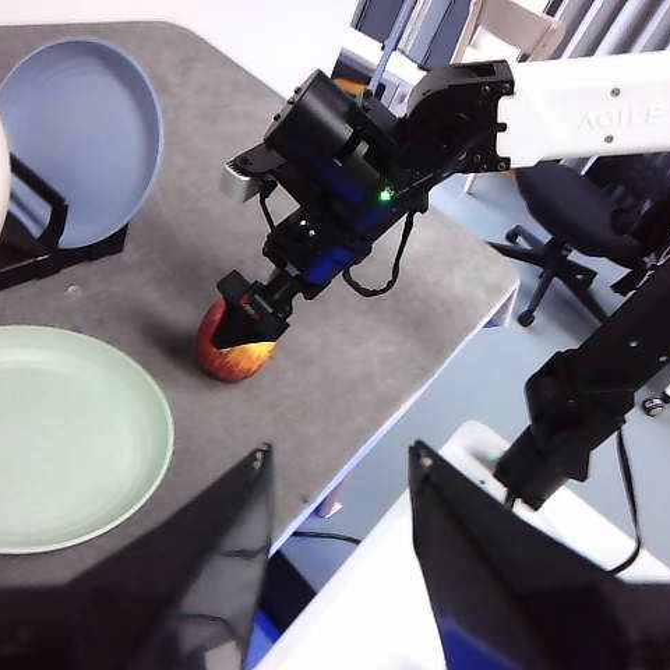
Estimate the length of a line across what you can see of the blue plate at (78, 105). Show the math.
Real size ≈ 19.0 cm
Edges: (44, 46), (132, 217)
Apparent size = √((132 - 44)² + (217 - 46)²) = 192 px
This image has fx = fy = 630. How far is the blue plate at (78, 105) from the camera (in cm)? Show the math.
Distance from the camera = focal length × real size / apparent size = 630 × 19.0 / 192 = 62.3 cm
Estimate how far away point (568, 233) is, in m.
2.214
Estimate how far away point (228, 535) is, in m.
0.095
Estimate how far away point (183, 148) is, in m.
0.861
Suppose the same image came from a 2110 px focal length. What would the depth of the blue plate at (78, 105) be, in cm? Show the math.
Distance from the camera = focal length × real size / apparent size = 2110 × 19.0 / 192 = 208.8 cm
